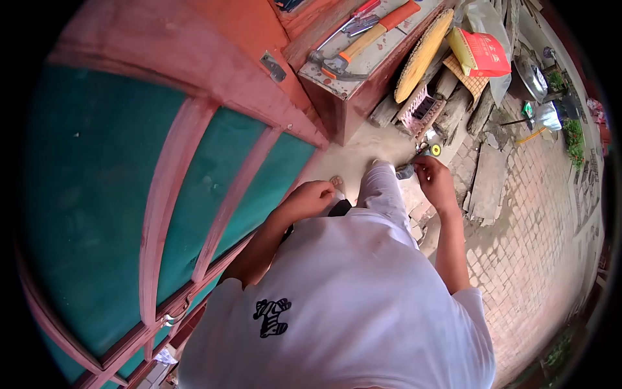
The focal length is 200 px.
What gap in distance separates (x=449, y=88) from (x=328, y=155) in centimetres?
94.7

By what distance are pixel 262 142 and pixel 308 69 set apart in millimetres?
169

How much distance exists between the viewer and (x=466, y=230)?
67.16 inches

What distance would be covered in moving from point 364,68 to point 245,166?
0.30m

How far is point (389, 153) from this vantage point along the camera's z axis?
1292 millimetres

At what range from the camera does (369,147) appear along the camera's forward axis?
129.3 centimetres

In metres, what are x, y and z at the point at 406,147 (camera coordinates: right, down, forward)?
(0.679, -0.388, 1.289)

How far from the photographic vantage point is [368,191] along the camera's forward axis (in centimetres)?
68.2

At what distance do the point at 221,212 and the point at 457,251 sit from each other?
50.4 cm

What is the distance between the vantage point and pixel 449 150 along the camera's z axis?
1257mm

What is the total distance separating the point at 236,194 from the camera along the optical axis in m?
0.40

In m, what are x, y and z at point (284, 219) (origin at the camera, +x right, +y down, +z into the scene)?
(-0.054, 0.035, 0.379)

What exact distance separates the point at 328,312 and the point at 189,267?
447 millimetres

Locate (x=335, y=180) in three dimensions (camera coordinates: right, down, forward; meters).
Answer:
(0.155, -0.143, 1.340)

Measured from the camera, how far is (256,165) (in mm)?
385

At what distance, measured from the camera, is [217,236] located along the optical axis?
1.419 ft

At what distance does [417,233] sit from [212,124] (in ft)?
6.20

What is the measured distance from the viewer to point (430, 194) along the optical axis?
1.130ft
